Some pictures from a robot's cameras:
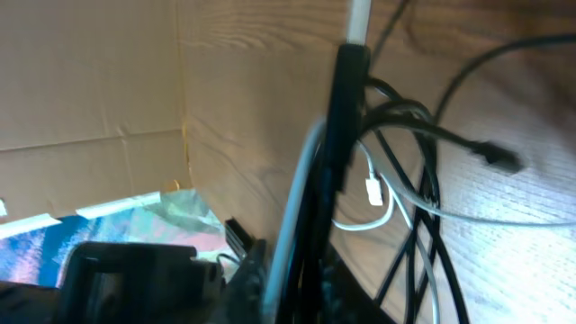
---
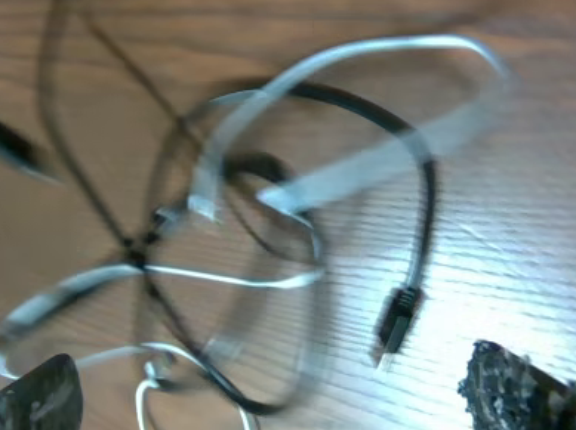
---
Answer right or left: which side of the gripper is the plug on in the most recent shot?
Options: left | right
right

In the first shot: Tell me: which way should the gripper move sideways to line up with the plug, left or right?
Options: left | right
right

